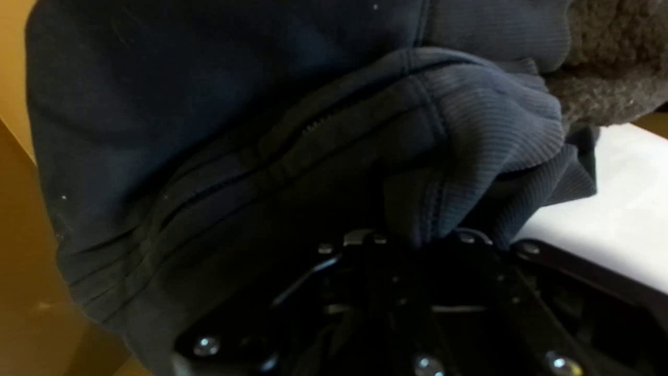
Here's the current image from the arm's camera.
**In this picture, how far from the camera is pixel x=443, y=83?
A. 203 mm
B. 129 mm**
B

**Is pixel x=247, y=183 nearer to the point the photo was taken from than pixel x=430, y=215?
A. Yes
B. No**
B

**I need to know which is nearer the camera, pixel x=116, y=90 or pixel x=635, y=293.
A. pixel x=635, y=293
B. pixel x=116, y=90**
A

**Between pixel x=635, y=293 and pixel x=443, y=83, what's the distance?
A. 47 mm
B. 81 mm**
B

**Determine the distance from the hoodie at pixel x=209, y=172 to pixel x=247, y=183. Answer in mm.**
16 mm

